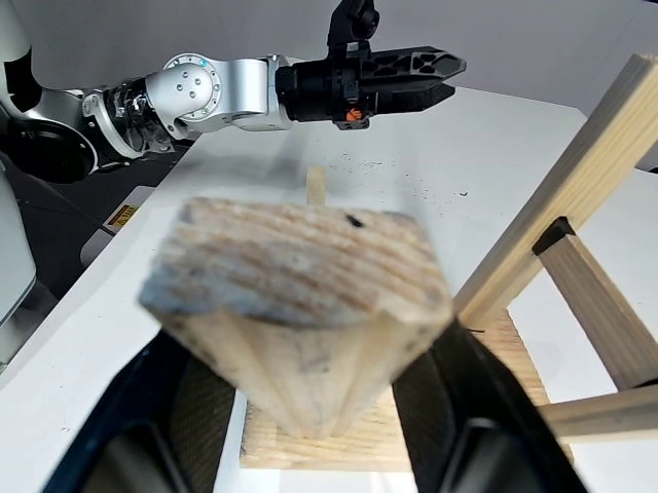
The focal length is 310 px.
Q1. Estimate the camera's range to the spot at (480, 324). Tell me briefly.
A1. 26.1 cm or so.

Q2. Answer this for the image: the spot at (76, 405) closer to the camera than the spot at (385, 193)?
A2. Yes.

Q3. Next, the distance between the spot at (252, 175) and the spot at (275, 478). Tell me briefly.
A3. approx 35.2 cm

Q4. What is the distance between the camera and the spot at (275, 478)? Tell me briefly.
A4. I'd estimate 20.3 cm.

